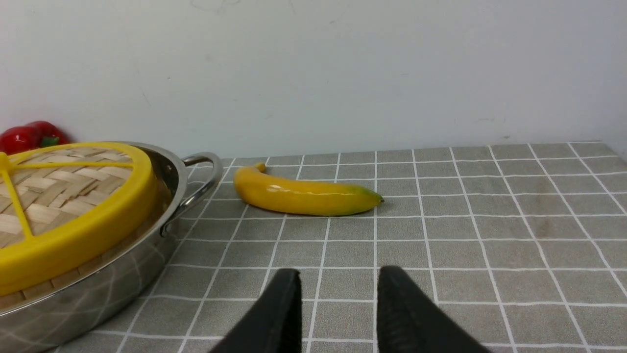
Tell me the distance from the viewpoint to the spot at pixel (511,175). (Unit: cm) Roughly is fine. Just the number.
50
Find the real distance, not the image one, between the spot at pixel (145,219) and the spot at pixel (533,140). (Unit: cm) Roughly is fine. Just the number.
46
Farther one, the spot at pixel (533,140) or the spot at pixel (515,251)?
spot at pixel (533,140)
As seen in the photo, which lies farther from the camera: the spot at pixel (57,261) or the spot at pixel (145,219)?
spot at pixel (145,219)
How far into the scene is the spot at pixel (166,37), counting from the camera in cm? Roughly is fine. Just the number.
53
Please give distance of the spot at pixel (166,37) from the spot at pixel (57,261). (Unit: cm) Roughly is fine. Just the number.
32
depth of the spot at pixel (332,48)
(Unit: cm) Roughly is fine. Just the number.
52
